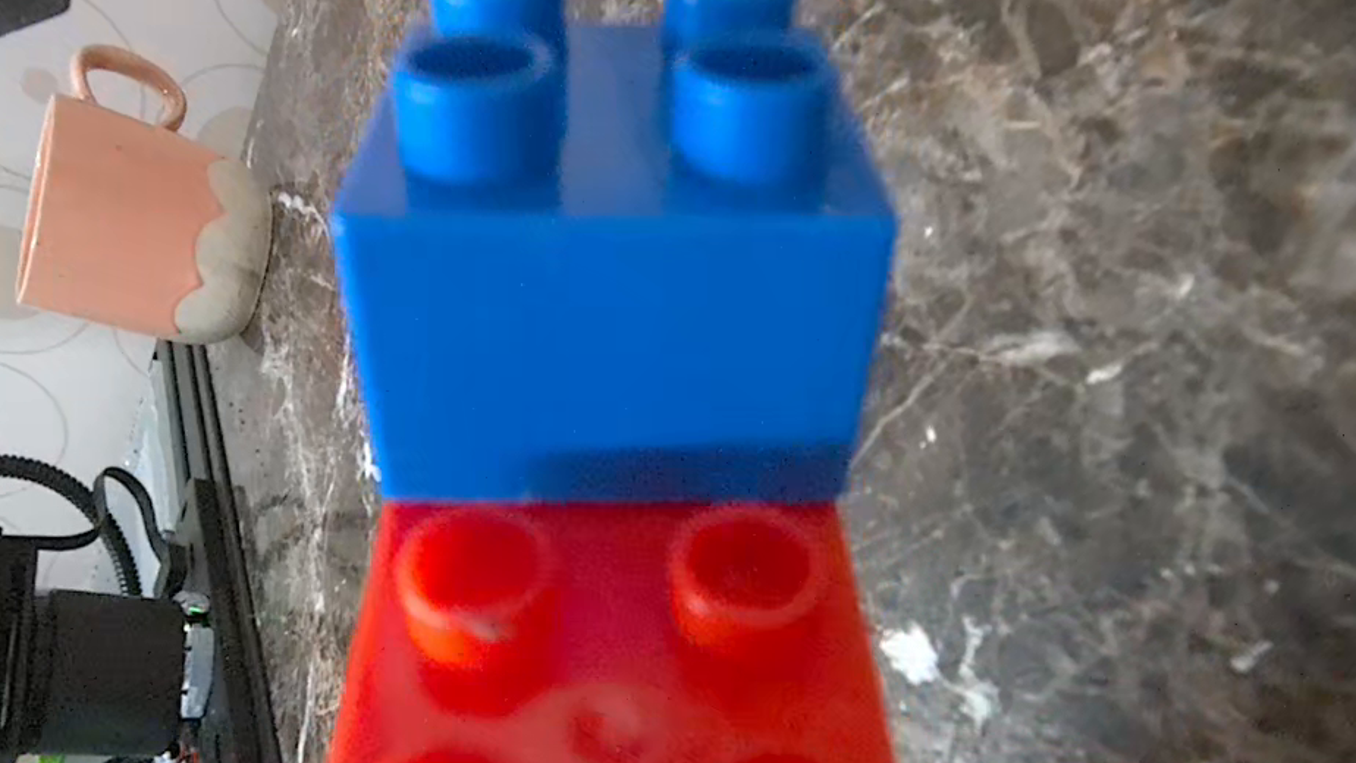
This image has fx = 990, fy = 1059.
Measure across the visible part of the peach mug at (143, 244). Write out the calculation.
Actual size: about 12.1 cm
Edges: (122, 331), (180, 91)
Size in pixels = sqrt((180 - 122)^2 + (331 - 91)^2) = 247 px
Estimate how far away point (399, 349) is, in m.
0.058
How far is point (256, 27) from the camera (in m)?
0.573
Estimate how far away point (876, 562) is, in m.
0.151
